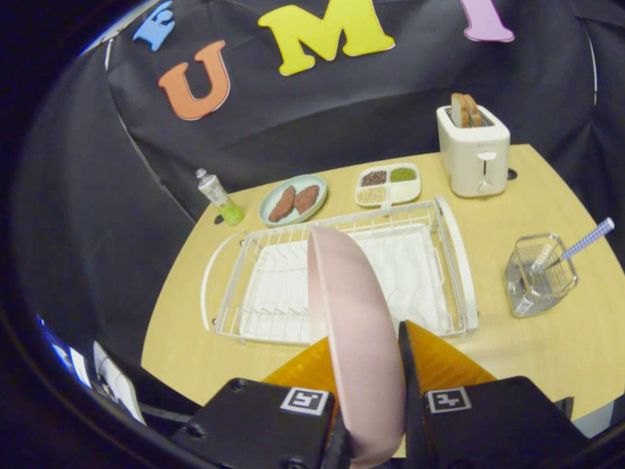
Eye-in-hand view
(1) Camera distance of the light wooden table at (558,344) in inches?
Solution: Approx. 7.3in
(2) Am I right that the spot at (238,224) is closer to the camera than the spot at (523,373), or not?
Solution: No
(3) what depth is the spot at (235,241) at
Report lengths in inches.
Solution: Approx. 27.8in
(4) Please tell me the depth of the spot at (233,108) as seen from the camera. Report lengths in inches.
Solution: Approx. 27.5in
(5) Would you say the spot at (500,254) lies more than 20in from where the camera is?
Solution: No
